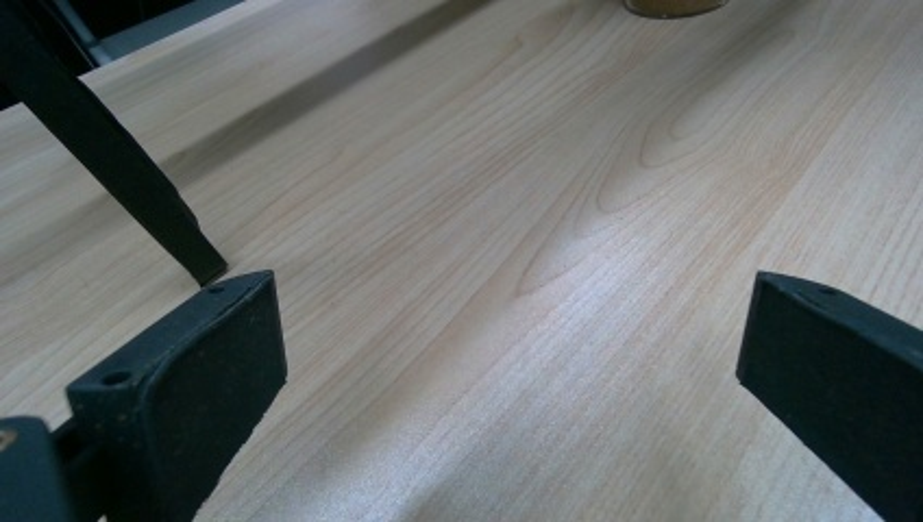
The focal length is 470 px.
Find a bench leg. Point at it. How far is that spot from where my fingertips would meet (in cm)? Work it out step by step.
Where the fingertips would meet: at (505, 289), depth ≈ 11.2 cm
Bench leg: at (109, 164), depth ≈ 14.0 cm
Forward = object depth − fingertip depth = 14.0 − 11.2 = 2.8 cm
Right of the fingertips ≈ -11.5 cm
Down from the fingertips ≈ -3.6 cm
Total distance = √(forward² + right² + down²) = √(2.8² + (-11.5)² + (-3.6)²) = 12.4 cm
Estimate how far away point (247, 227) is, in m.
0.204
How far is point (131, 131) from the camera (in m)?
0.297
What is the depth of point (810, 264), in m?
0.137
